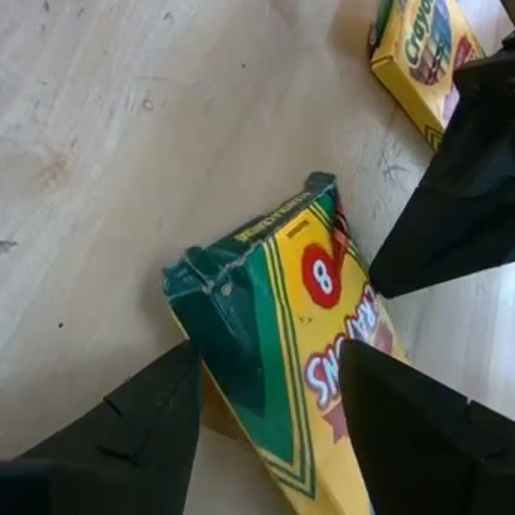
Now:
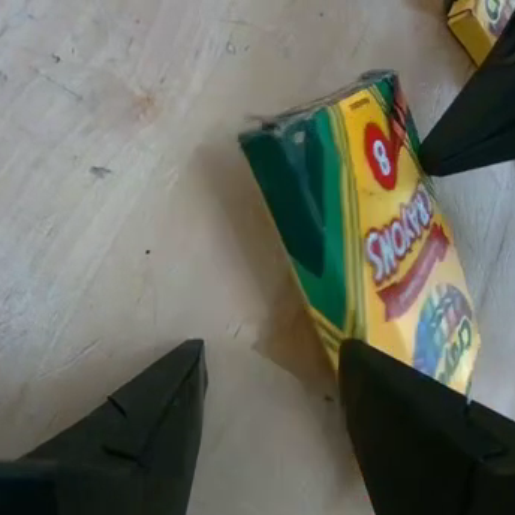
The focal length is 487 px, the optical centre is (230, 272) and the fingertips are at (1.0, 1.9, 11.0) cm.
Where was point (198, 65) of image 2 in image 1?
[113, 124]
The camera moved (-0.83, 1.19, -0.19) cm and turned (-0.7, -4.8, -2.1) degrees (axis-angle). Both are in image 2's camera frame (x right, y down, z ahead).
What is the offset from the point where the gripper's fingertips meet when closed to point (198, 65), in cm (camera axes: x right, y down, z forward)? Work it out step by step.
In image 1: (113, 124)
Lens distortion: small
Corrected for the turn = (113, 124) rotated by (0.7, 4.8, 2.1) degrees = (161, 116)
Shift in y = 116 - 65 = 51 px
Pixels from centre = 116 - 272 = -156 px
Depth = (focal length · move down - pixels from centre · move ahead) / shift = (487 · 1.19 - (-156) · (-0.19)) / 51 = (579.53 - 29.64) / 51 = 549.89 / 51 = 10.8 cm
Right of the camera = (x - centre x) · depth / focal length = (198 - 230) · 10.8 / 487 = -0.7 cm
Down from the camera = (y - centre y) · depth / focal length = (65 - 272) · 10.8 / 487 = -4.6 cm
Offset = (right, down, depth) - fingertips = (-0.7, -4.6, 10.8) - (1.0, 1.9, 11.0) = (-1.7, -6.5, -0.2) cm
Between the fingers? no
